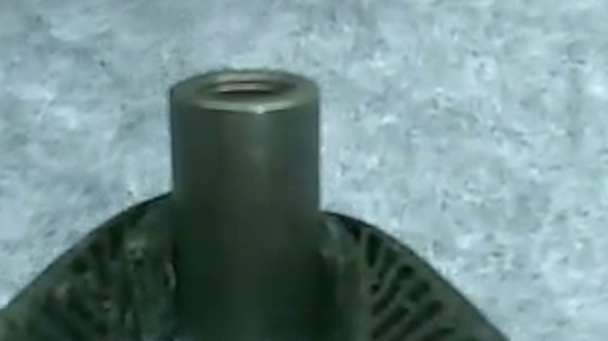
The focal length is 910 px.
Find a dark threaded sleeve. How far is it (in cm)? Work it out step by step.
Position in the image: (242, 214)
Edges: (173, 229), (323, 220)
Span in pixels = sqrt((323 - 173)^2 + (229 - 220)^2) = 150 px
True span: about 1.9 cm
Distance from the camera = focal length * true span / span in pixels = 910 * 1.9 / 150 = 11.5 cm
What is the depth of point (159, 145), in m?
0.162
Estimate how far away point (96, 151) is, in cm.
16.2
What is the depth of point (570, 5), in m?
0.163
